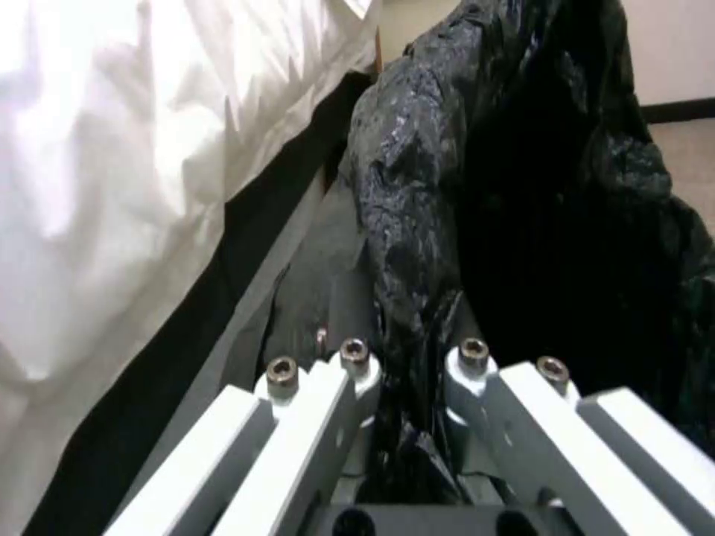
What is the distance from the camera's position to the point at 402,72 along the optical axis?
0.449 feet

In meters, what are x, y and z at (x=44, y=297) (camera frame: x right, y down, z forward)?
(-0.175, 0.013, 0.200)

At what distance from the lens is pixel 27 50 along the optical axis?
7.68 inches

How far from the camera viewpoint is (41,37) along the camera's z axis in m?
0.20

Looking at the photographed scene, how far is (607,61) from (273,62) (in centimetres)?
39.1

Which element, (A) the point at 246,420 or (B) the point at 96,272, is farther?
(B) the point at 96,272

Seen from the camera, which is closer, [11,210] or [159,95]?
[11,210]

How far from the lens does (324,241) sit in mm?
124

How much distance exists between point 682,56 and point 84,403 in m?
1.49

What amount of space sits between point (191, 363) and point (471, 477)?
0.38m

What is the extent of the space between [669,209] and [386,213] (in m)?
0.17

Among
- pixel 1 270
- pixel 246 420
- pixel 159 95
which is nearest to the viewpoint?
pixel 246 420

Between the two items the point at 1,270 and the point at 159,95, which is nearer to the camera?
the point at 1,270

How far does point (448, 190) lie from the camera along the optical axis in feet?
0.39

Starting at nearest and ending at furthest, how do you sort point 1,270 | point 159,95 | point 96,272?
point 1,270 → point 96,272 → point 159,95

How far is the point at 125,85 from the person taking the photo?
252mm

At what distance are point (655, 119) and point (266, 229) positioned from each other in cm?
124.9

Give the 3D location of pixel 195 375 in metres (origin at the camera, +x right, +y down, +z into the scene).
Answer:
(-0.185, 0.093, 0.414)

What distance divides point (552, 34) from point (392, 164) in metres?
0.10

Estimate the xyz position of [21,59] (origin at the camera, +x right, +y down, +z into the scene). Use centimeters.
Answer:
(-17.9, -8.3, 19.2)

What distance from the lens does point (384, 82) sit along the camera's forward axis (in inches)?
5.51

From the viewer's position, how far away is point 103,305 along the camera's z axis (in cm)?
23.8

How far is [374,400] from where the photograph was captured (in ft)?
0.29
